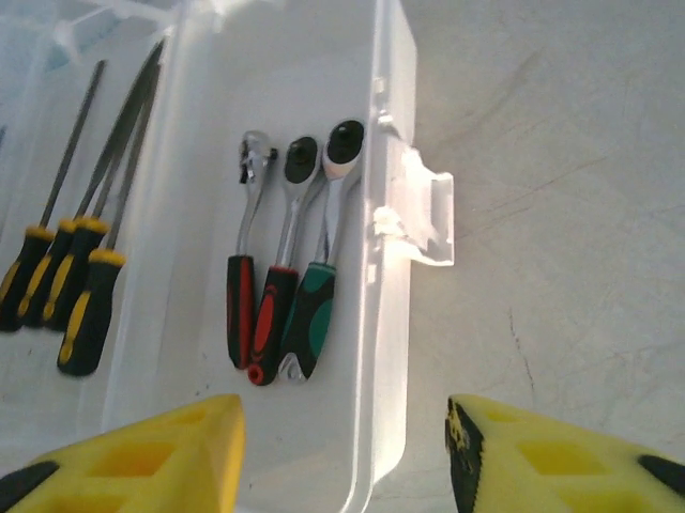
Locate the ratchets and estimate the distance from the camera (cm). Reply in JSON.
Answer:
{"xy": [284, 289], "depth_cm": 23.6}

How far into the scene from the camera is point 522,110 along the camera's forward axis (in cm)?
21.7

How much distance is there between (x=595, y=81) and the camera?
20.5cm

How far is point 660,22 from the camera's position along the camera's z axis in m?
0.20

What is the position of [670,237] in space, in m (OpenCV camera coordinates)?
(0.141, -0.009, 0.176)

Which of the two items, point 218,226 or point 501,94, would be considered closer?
point 501,94

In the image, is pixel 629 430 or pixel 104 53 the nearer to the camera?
pixel 629 430

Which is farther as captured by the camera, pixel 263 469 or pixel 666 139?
pixel 263 469

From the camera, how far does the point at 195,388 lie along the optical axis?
0.871 feet

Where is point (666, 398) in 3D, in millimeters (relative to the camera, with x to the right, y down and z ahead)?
(130, 55, 165)

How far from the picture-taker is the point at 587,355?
179 mm

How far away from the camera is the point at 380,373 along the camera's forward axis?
0.15 meters

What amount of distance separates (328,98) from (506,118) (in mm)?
112

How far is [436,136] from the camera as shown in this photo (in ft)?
0.77

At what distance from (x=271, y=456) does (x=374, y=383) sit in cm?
12.0

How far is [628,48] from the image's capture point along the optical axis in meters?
0.20

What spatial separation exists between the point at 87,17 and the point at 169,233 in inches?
5.49

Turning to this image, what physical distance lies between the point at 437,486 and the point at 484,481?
0.467 ft
